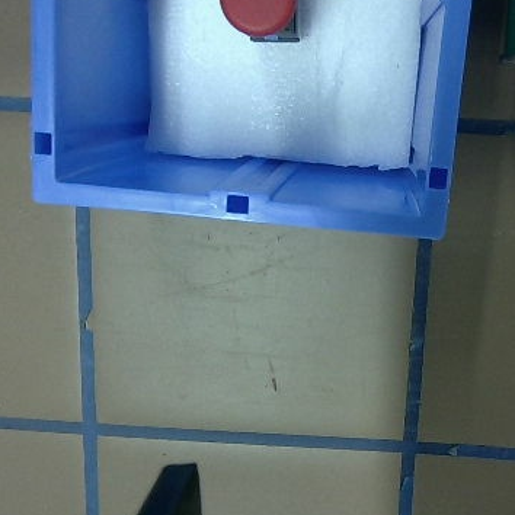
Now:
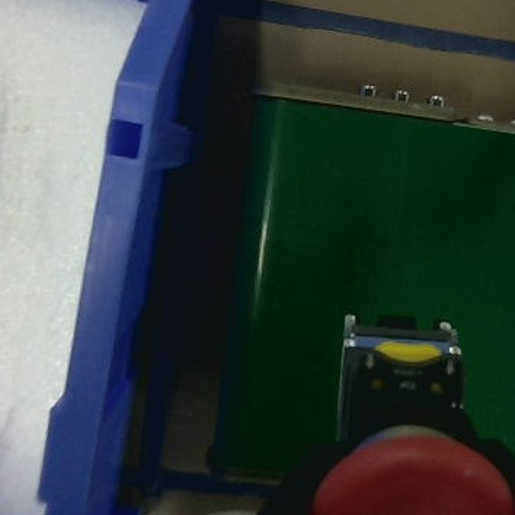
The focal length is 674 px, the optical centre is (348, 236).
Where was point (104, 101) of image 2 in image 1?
out of view
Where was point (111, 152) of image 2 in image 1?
out of view
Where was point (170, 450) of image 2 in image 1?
hidden
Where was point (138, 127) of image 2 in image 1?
out of view
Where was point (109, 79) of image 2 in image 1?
out of view
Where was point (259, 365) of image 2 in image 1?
out of view
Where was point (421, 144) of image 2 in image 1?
out of view
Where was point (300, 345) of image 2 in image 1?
out of view
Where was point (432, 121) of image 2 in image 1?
out of view
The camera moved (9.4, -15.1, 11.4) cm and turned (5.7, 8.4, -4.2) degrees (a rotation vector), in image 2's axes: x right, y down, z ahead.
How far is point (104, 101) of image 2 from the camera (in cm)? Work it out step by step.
Match in image 1: out of view, so can't triangulate
Depth by eye ≈ 29.2 cm
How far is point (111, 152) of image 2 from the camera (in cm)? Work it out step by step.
Match in image 1: out of view, so can't triangulate
Depth by eye ≈ 19.1 cm
